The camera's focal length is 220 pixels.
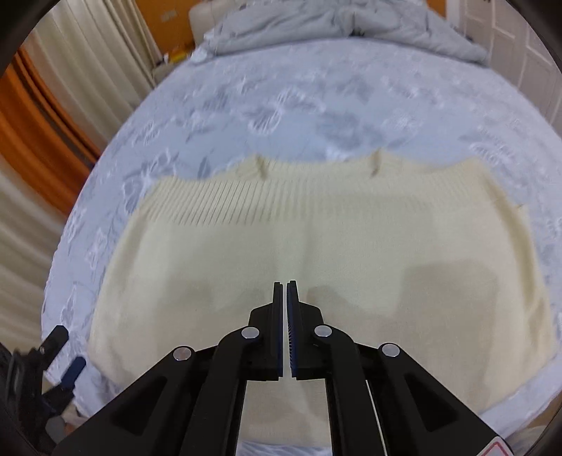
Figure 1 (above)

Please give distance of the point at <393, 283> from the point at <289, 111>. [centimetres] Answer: 30.8
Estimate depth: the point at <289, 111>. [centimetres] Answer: 32.3
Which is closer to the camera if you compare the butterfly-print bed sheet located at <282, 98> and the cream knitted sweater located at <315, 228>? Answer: cream knitted sweater
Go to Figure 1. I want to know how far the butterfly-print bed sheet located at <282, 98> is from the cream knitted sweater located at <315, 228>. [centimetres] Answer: 30.0
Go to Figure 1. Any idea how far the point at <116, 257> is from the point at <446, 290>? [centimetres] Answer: 33.7
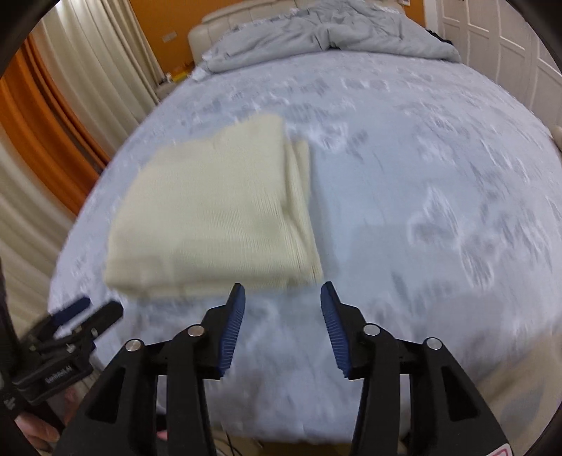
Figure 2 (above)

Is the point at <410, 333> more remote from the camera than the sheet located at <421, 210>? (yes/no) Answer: no
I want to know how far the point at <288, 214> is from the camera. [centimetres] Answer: 18.8
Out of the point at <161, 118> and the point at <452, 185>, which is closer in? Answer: point at <452, 185>
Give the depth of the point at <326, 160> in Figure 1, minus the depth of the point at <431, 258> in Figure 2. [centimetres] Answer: 7.4
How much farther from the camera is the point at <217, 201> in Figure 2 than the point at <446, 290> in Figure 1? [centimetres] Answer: 5.4
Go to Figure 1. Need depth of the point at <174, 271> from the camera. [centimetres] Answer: 18.8
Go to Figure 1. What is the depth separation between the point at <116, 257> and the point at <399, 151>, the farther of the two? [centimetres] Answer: 3.9
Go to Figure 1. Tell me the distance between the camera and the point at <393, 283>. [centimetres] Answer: 15.3
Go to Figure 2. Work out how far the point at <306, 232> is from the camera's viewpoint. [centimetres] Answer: 18.9
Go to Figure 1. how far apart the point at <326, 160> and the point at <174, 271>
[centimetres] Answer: 21.0
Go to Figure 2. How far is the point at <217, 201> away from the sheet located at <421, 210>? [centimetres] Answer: 21.7
